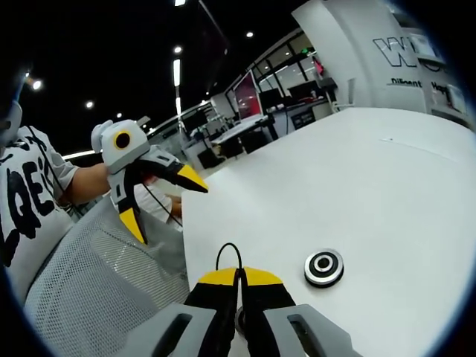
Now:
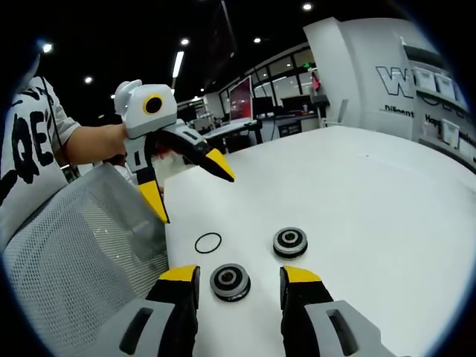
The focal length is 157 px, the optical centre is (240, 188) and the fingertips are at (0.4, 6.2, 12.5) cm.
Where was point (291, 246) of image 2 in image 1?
[326, 275]
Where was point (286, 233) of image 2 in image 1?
[319, 258]
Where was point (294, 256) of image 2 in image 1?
[328, 286]
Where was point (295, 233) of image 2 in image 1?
[329, 258]
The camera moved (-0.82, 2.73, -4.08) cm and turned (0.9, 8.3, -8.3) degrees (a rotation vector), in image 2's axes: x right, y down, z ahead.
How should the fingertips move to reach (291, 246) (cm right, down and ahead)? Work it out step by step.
In image 1: (326, 275)
Lens distortion: too large to triangulate
Depth by eye ≈ 16.6 cm
Right of the camera ≈ 6.0 cm
Down from the camera ≈ 6.7 cm
Offset = (right, down, depth) − fingertips = (6.0, 6.7, 16.6) − (0.4, 6.2, 12.5) = (5.6, 0.5, 4.1) cm
Is that point where the fingertips would close? no
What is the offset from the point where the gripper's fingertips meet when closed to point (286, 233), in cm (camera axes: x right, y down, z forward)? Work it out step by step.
In image 1: (319, 258)
Lens distortion: too large to triangulate
Depth by eye ≈ 18.3 cm
Right of the camera ≈ 5.8 cm
Down from the camera ≈ 5.5 cm
Offset = (right, down, depth) − fingertips = (5.8, 5.5, 18.3) − (0.4, 6.2, 12.5) = (5.4, -0.7, 5.8) cm
Is that point where the fingertips would close? no
